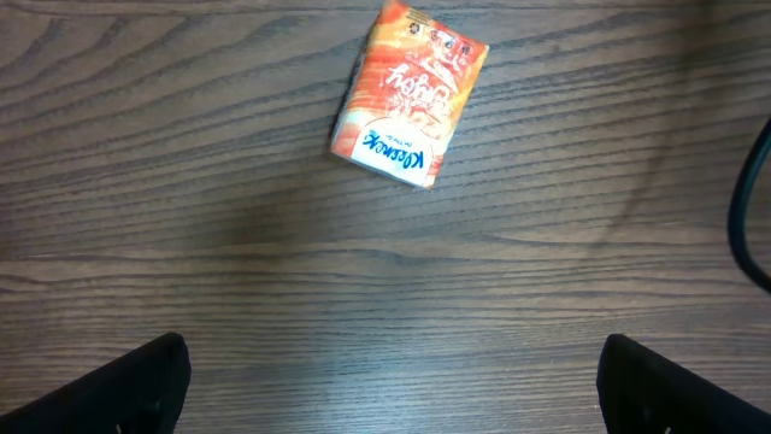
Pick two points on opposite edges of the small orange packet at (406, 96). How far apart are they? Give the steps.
Physical size ≈ 7.2 cm
Edges: (376, 170), (437, 22)
Apparent size = √((437 − 376)² + (170 − 22)²) = 160 px
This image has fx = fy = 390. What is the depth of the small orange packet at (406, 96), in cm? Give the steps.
Depth = focal length × physical size / apparent size = 390 × 7.2 / 160 = 17.6 cm
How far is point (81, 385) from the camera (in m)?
0.068
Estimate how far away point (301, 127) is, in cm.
21.0
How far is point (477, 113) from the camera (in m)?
0.215
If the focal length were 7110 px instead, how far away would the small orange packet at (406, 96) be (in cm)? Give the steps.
Depth = focal length × physical size / apparent size = 7110 × 7.2 / 160 = 319.9 cm
